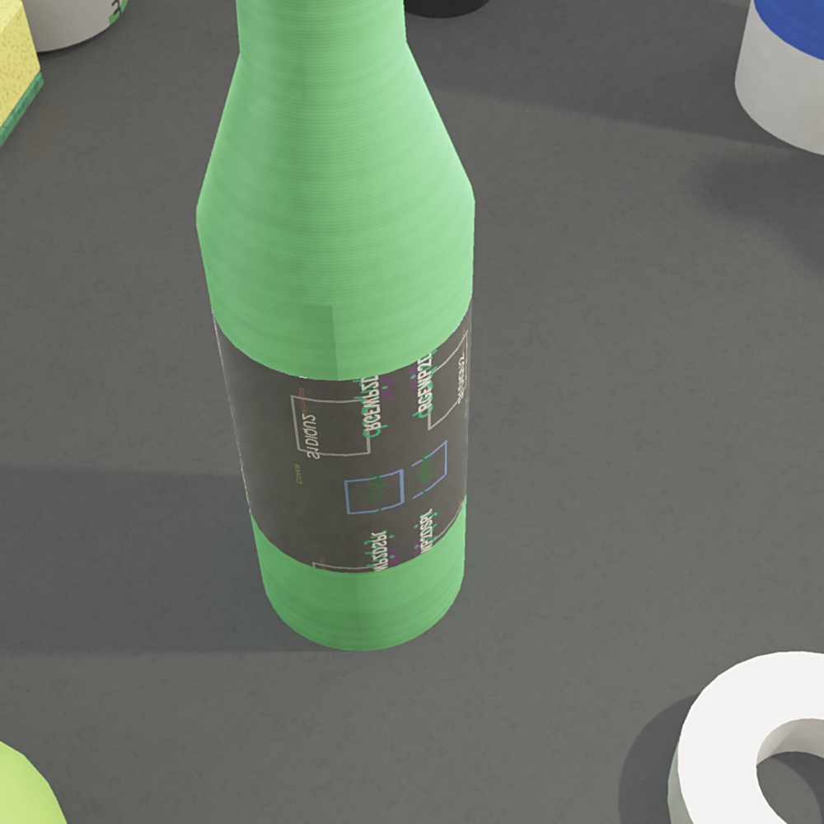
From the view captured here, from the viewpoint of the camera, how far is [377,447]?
298 mm

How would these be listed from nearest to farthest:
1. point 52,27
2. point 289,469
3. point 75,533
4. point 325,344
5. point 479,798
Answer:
point 325,344 → point 289,469 → point 479,798 → point 75,533 → point 52,27

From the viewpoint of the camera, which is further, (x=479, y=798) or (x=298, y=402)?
(x=479, y=798)

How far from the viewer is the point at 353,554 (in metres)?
0.329

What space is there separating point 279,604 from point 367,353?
11.9cm

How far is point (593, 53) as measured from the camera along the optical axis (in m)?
0.550

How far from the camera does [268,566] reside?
1.172ft

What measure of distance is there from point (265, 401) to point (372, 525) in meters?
0.048

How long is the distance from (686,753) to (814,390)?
0.151 meters

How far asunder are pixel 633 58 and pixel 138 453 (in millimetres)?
276

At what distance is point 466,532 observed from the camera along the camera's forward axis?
392mm

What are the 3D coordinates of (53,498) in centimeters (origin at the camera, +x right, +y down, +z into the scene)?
(-11.1, 2.7, 40.3)

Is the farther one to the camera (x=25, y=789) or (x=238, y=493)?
(x=238, y=493)

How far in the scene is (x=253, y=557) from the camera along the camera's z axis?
387 mm

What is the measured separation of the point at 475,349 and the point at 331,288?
0.607 ft

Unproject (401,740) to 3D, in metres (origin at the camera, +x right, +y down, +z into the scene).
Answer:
(-0.003, 0.088, 0.349)

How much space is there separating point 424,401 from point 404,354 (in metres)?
0.019

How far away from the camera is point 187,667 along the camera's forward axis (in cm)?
36.4

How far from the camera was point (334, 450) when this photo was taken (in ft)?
0.975

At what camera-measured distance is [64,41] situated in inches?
21.51

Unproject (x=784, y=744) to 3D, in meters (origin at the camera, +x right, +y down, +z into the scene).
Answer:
(0.098, 0.087, 0.341)

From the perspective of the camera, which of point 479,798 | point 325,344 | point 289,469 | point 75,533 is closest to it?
point 325,344

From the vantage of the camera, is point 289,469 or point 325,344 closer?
point 325,344
